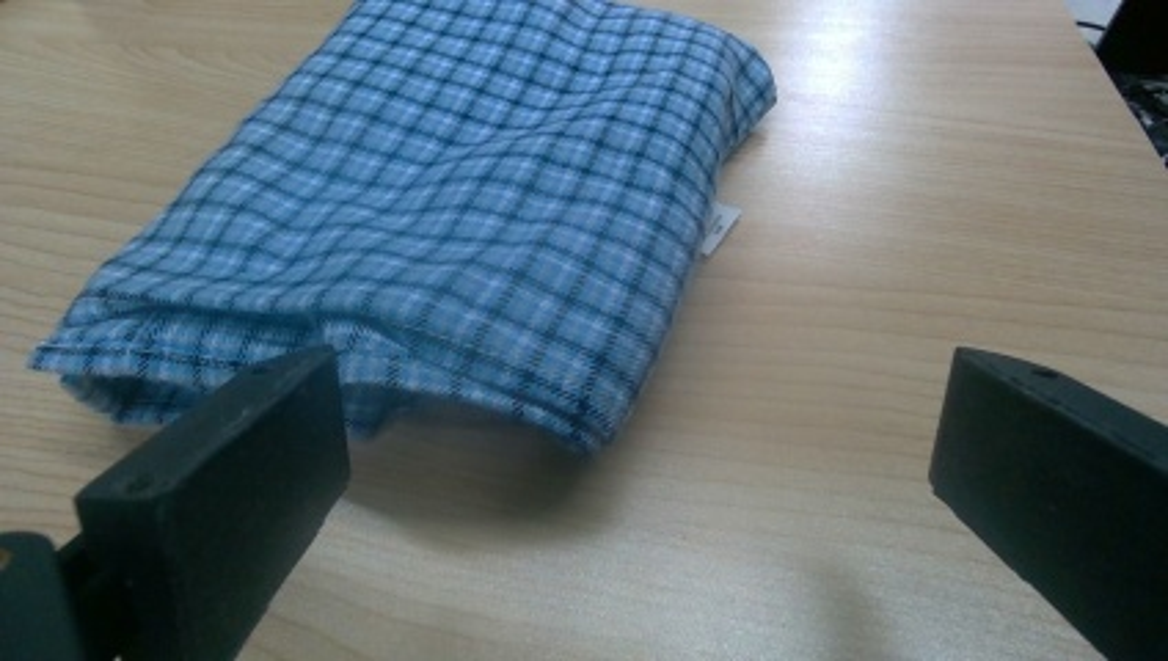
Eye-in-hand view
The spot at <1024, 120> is 0 centimetres above the table.
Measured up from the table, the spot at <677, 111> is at 3 centimetres.
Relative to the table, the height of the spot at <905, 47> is 0 centimetres.
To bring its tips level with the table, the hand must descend 3 centimetres.
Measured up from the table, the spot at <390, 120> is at 4 centimetres.
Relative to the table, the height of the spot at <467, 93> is 4 centimetres.
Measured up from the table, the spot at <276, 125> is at 4 centimetres.
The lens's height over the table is 12 centimetres.
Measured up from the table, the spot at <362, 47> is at 4 centimetres.
